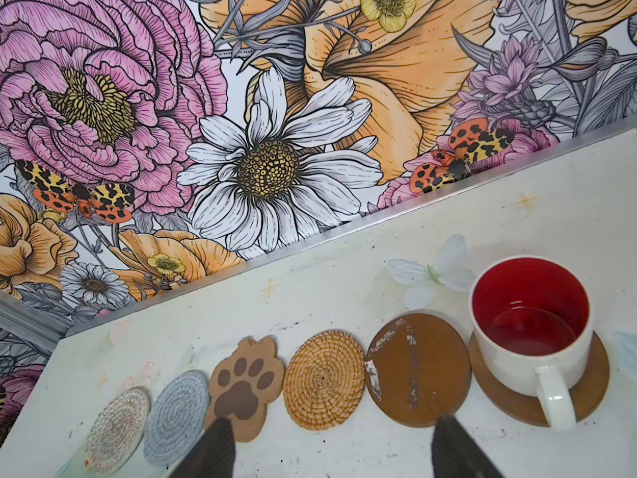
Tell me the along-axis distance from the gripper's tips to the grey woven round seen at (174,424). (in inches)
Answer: 9.5in.
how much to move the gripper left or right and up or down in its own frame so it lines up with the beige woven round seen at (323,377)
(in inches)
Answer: Left by 0.3in / down by 8.9in.
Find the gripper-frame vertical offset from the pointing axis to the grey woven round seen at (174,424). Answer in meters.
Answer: Down by 0.319m.
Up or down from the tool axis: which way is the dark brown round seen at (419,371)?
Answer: Down.
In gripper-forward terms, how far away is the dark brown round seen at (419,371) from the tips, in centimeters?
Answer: 19.3cm.
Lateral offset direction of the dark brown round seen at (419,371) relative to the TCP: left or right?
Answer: Right.
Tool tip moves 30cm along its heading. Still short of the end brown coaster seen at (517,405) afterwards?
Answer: Nope.
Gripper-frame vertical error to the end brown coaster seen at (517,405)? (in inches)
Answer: Down by 6.5in.
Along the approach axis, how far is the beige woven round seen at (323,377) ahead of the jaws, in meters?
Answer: 0.227m.
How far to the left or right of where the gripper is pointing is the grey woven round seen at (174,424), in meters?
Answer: Left by 0.205m.
